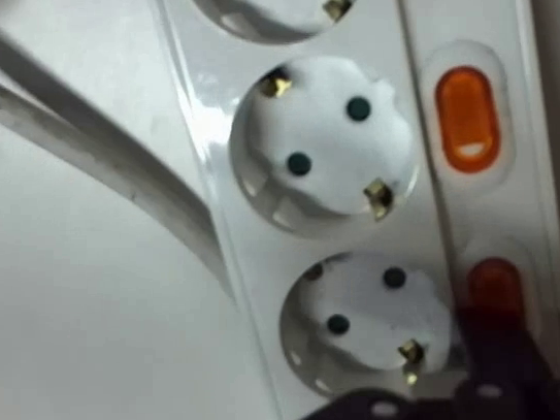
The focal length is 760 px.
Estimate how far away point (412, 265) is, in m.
0.169
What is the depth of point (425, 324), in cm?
17.7
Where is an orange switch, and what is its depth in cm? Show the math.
Position in the image: (467, 110)
Endpoints: (461, 68), (476, 173)
Apparent span = √((476 − 461)² + (173 − 68)²) = 106 px
Physical span ≈ 2.2 cm
Distance = focal length × physical span ÷ apparent span = 760 × 2.2 ÷ 106 = 15.8 cm
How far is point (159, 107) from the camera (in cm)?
19.6
